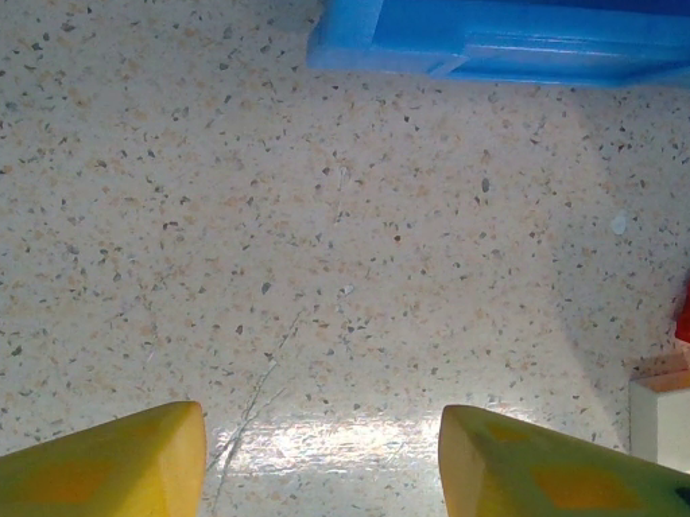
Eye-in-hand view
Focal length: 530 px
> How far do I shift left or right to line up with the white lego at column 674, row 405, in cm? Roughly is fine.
Right by 15 centimeters.
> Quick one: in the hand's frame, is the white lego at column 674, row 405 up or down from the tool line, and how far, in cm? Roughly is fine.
Down by 9 centimeters.
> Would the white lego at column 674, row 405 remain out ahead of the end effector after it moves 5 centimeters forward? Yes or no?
Yes.
